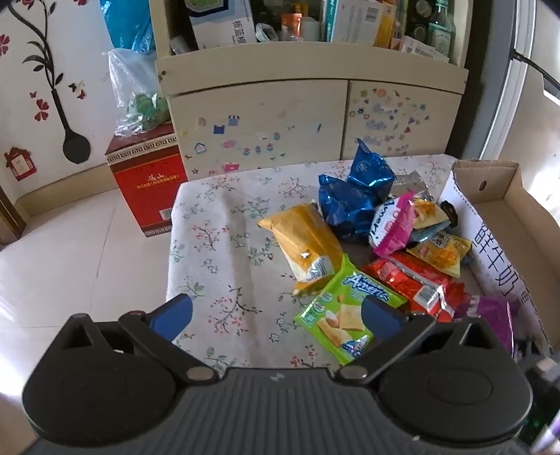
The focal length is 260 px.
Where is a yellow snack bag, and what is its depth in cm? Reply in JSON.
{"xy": [312, 250], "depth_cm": 24.3}
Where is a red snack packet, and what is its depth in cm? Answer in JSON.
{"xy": [432, 293], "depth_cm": 20.4}
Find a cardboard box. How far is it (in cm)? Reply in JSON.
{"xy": [144, 163], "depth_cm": 54.2}
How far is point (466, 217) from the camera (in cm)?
26.0
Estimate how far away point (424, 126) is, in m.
0.414
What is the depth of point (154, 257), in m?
0.659
